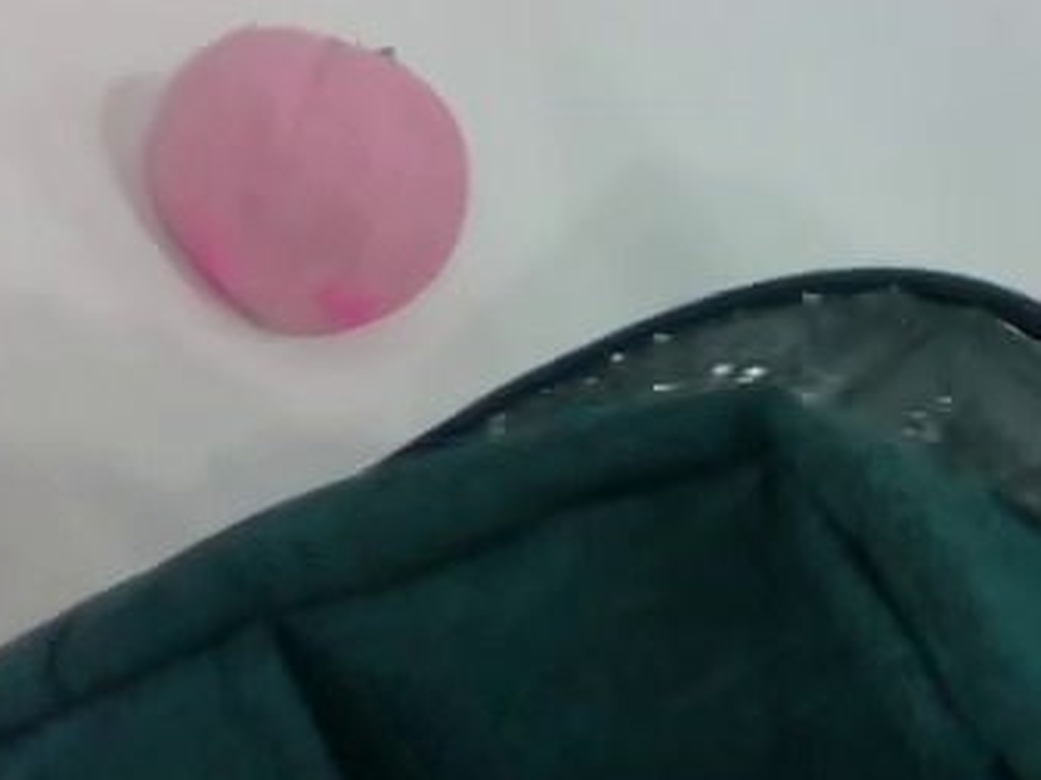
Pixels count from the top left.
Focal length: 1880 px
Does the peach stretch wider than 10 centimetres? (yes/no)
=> no
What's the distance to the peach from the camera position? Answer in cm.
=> roughly 39.4 centimetres
